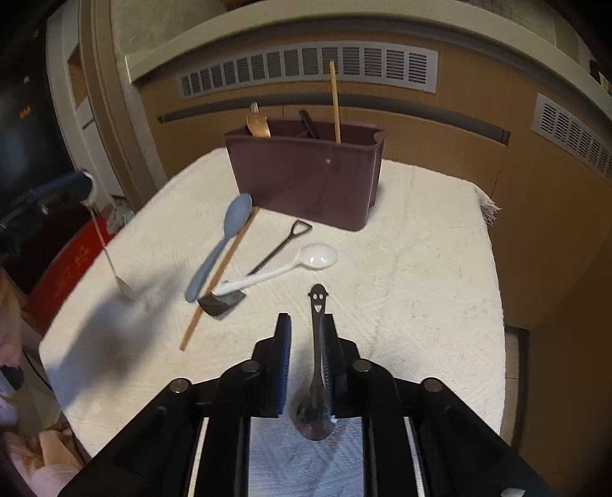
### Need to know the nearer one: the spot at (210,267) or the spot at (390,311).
That's the spot at (390,311).

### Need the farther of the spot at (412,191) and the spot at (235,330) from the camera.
The spot at (412,191), I'd say.

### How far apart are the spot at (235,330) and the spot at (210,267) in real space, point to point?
Estimated: 84 mm.

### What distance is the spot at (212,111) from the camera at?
About 470 mm from the camera.

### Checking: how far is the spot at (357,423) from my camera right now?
I'd say 135 mm.

